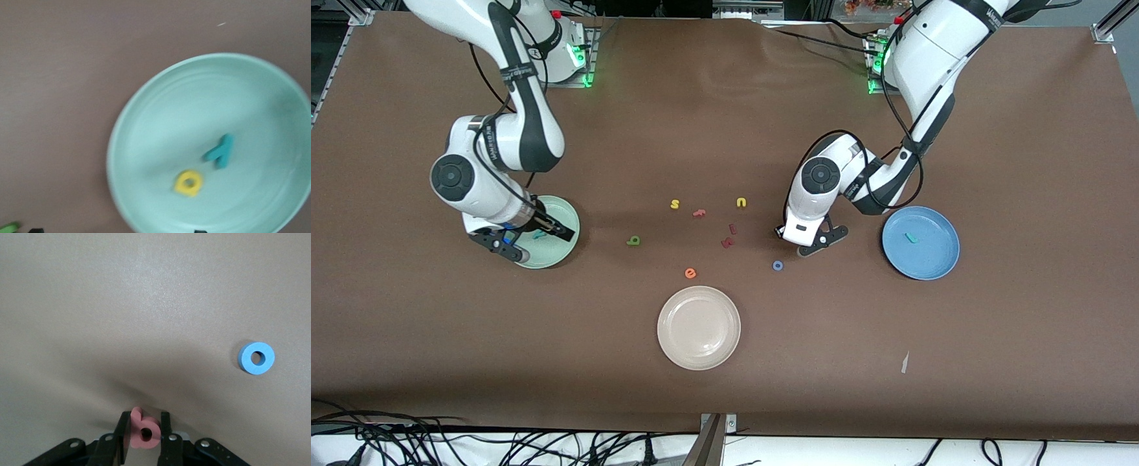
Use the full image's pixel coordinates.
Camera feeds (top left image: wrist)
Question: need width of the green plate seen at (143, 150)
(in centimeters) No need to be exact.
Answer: I'd put it at 20 cm.

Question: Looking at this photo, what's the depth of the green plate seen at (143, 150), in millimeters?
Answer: I'd estimate 251 mm.

